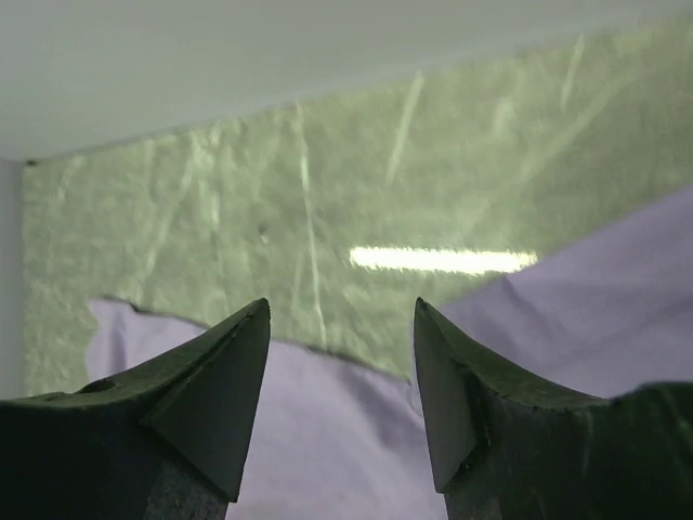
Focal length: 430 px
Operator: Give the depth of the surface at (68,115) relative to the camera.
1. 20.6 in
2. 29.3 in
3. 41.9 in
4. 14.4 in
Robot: 4
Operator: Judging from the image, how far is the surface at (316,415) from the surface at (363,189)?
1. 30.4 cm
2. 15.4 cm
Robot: 2
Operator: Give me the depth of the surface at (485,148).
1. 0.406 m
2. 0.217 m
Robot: 2
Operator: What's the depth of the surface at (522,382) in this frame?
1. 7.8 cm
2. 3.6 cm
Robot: 1
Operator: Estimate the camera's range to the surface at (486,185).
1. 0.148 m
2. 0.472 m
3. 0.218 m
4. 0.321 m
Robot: 3
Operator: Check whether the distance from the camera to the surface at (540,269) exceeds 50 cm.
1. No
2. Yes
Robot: 1
